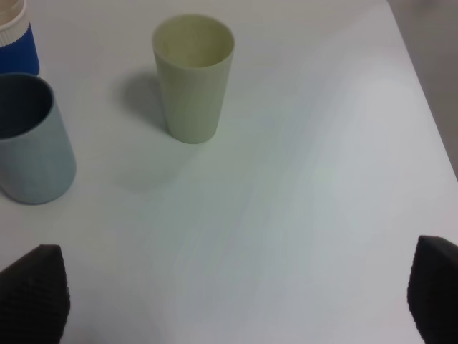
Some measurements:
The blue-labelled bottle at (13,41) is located 15.6 inches from the end effector's fingertips.
